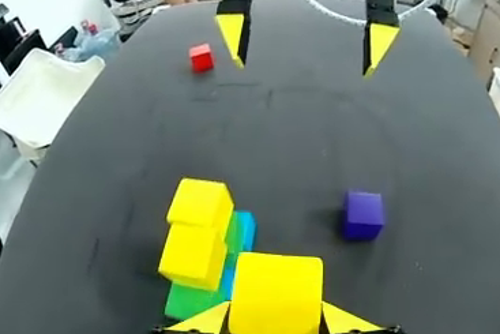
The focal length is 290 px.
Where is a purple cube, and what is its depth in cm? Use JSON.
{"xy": [363, 214], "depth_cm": 22.6}
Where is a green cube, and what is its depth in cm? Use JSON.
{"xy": [188, 300], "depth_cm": 16.9}
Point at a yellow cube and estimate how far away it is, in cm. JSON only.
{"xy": [277, 296], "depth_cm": 9.3}
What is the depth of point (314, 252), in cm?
24.4
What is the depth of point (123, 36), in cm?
108.8
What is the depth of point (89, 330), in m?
0.213
